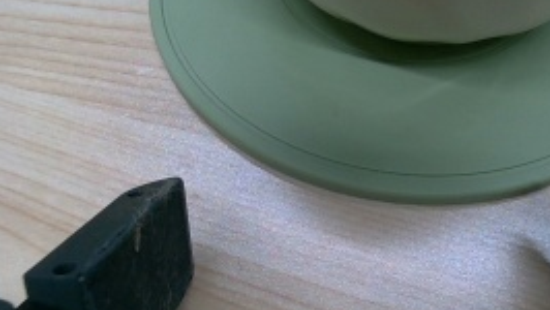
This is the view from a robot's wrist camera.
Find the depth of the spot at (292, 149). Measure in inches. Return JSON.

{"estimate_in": 4.4}

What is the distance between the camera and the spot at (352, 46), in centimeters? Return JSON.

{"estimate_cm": 12.5}

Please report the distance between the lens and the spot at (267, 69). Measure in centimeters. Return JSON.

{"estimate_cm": 12.5}

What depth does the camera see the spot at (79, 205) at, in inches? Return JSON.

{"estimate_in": 4.5}

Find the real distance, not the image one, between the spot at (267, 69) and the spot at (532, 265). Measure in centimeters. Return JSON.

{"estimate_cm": 8.2}

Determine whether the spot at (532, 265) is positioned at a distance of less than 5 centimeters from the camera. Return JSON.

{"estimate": false}

